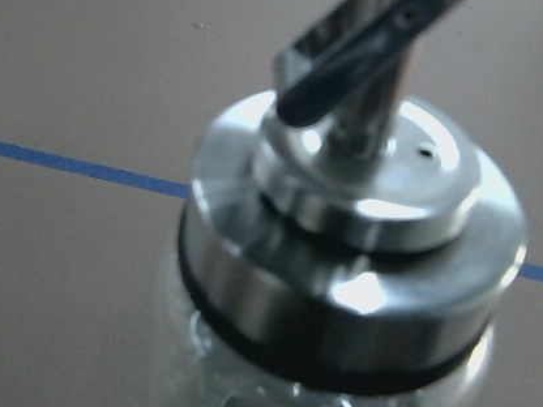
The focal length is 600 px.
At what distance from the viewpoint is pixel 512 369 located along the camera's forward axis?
276 mm

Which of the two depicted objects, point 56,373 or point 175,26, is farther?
point 175,26

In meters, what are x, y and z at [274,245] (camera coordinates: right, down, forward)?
(0.001, 0.011, 0.153)

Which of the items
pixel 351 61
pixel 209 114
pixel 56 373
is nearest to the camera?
pixel 351 61

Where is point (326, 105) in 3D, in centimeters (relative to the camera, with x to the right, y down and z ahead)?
(1.3, -2.3, 13.8)

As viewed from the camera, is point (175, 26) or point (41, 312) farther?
point (175, 26)

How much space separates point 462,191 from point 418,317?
0.034 metres

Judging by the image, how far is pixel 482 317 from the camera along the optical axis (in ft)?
0.522

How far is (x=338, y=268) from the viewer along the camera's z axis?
151 millimetres

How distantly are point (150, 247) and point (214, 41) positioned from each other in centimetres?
20.4

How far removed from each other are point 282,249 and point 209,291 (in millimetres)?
26

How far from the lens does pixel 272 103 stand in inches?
6.59

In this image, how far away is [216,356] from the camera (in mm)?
184

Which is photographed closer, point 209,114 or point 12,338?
point 12,338

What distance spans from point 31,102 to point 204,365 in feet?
0.740

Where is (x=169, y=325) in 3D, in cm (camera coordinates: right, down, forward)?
(-4.4, 5.2, 26.1)

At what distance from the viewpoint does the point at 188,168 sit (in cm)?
33.4

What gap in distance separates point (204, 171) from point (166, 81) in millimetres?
241

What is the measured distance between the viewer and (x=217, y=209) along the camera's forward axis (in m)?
0.158

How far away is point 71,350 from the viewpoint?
0.804ft

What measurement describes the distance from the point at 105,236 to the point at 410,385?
0.175m

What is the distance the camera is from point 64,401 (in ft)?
0.755

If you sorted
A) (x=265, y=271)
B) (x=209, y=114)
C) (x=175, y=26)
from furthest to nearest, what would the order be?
(x=175, y=26)
(x=209, y=114)
(x=265, y=271)
